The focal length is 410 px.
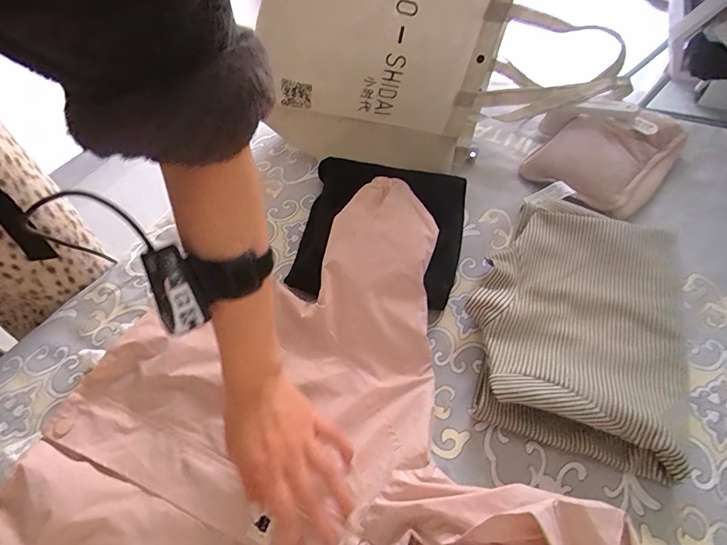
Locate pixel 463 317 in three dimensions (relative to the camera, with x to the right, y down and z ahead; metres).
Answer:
(0.129, 0.059, 0.536)

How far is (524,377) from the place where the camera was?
432 mm

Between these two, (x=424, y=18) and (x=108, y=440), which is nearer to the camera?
(x=108, y=440)

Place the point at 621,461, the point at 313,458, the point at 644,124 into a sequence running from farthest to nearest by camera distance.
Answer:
the point at 644,124, the point at 621,461, the point at 313,458

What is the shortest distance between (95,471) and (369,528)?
0.919 feet

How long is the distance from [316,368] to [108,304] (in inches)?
12.00

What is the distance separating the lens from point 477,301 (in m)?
0.504

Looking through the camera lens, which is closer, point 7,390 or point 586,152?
point 7,390

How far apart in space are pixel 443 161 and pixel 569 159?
191mm

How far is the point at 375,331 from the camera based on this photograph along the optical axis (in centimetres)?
48.8

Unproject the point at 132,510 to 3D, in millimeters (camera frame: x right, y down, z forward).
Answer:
(-223, 230, 398)

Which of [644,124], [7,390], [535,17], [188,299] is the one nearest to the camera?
[188,299]

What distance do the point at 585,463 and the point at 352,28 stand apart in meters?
0.618

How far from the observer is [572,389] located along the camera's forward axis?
0.414m

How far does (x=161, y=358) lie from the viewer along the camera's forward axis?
0.464 metres

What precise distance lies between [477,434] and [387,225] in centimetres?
25.9

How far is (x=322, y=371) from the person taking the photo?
1.583 feet

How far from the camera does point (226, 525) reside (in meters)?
0.399

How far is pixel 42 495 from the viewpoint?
38.2cm

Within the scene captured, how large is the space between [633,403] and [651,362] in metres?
0.068

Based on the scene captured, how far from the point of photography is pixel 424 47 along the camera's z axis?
1.911 ft

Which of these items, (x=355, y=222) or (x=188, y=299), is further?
(x=355, y=222)

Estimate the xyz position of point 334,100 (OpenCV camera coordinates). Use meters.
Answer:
(-0.047, -0.273, 0.654)
